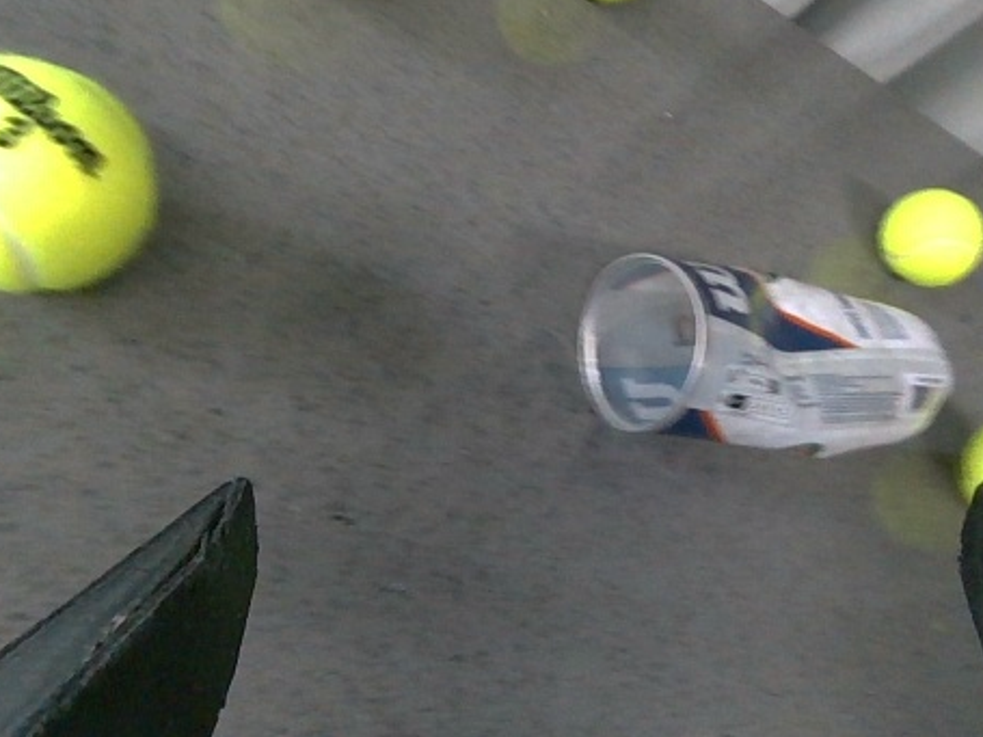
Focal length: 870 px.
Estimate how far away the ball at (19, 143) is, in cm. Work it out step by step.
True span ≈ 6.4 cm
Edges: (19, 57), (19, 290)
Span in pixels = 290 − 57 = 233 px
Distance from the camera = focal length × true span / span in pixels = 870 × 6.4 / 233 = 23.9 cm
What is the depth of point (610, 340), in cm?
39.0
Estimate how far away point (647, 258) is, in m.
0.359
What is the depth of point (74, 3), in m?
0.315
